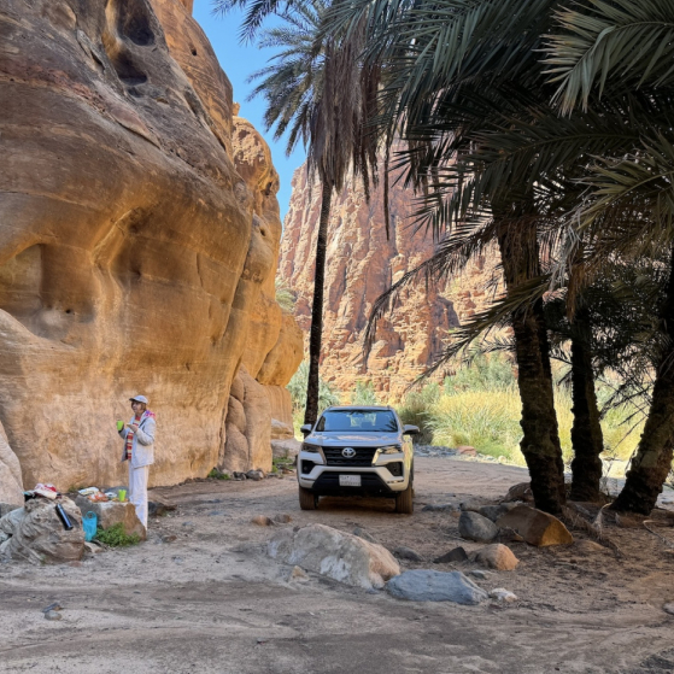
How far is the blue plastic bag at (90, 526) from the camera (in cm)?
761.7
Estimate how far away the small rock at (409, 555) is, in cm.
776.8
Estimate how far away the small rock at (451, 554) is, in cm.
764.1
